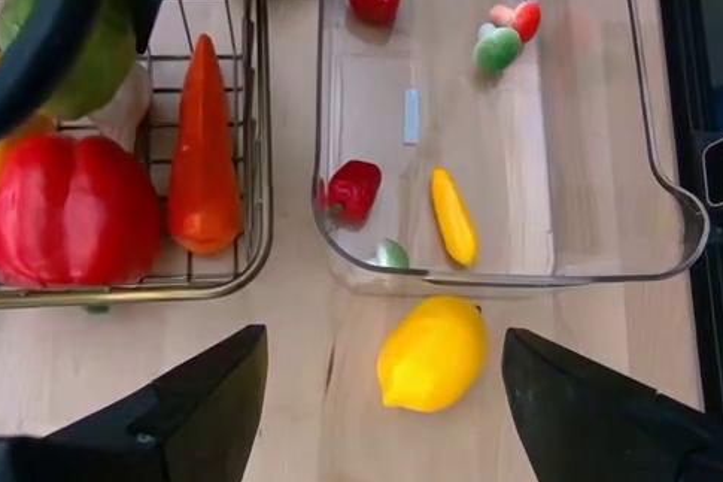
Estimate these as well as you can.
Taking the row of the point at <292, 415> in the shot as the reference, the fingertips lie above it.
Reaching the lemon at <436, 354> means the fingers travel 0.044 m to the right, 0.071 m down and 0.123 m forward.
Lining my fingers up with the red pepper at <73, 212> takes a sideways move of 0.132 m to the left.
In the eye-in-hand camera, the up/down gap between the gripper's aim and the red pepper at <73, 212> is 0.003 m up.
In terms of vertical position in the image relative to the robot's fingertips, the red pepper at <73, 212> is further up.
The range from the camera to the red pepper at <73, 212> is 0.226 m.
